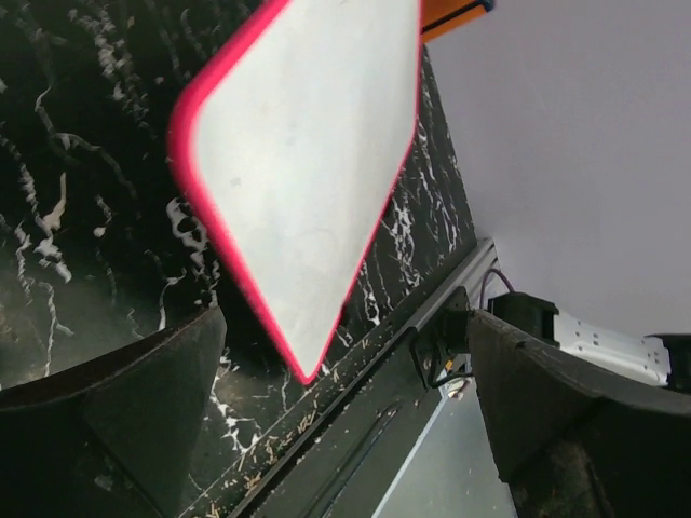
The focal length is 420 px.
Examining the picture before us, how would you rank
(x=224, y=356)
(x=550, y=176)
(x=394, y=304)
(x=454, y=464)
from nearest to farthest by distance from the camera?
(x=224, y=356), (x=394, y=304), (x=454, y=464), (x=550, y=176)

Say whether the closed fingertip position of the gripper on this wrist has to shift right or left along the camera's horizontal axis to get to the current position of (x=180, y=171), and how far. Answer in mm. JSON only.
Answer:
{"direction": "left", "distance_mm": 58}

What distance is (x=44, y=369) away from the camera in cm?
23.2

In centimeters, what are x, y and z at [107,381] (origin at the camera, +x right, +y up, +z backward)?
(-4.7, -2.3, -8.2)

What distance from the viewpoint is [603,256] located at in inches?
30.37

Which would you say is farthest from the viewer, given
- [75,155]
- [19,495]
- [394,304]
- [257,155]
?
[394,304]

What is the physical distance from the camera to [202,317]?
131 mm

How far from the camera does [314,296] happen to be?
322 millimetres

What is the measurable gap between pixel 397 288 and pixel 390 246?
55mm

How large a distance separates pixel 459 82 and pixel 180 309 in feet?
2.150

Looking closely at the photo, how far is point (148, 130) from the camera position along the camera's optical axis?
299 mm

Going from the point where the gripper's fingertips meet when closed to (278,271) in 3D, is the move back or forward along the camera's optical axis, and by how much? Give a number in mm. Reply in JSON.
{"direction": "forward", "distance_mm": 97}

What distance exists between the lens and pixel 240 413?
33.1cm

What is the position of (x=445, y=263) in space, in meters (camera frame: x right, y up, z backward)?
(0.156, -0.001, -0.668)

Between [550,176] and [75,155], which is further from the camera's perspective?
[550,176]

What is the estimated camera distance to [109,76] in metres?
0.281

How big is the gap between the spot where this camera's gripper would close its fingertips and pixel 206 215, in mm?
70

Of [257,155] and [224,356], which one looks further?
[224,356]

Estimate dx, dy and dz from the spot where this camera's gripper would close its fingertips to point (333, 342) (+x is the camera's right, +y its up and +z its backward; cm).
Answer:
(-1.2, -6.2, -28.0)

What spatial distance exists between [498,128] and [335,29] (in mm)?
596

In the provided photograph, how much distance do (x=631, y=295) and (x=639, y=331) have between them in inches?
3.40

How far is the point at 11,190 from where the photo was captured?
230 millimetres

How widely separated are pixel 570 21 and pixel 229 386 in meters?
0.715

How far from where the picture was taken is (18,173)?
234mm

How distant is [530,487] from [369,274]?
404 millimetres

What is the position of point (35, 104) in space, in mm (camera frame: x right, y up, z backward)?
(-183, 93, -244)

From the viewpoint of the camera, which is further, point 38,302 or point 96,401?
point 38,302
